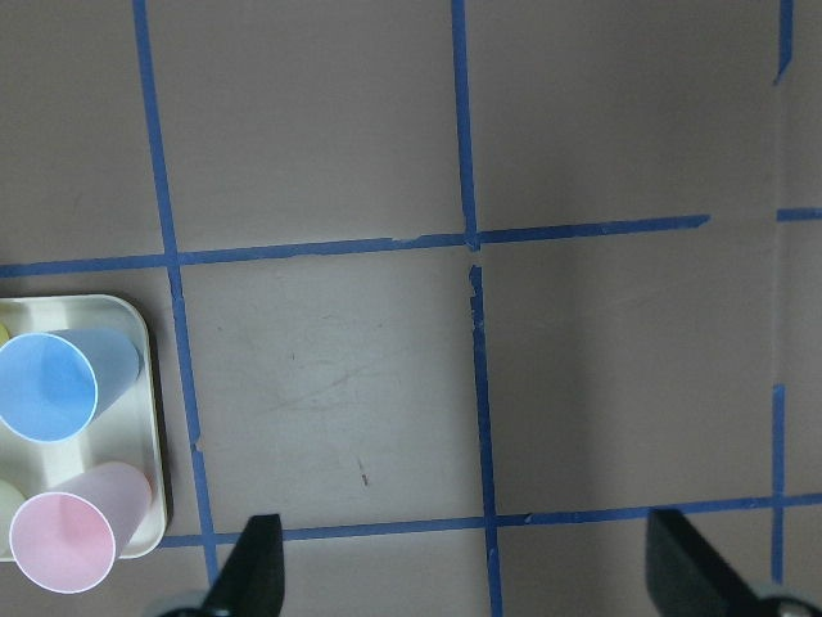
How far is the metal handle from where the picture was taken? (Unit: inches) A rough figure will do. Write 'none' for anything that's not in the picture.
none
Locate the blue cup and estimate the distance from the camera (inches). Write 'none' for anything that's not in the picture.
48,387, 18 in
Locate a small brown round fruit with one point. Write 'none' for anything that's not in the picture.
none
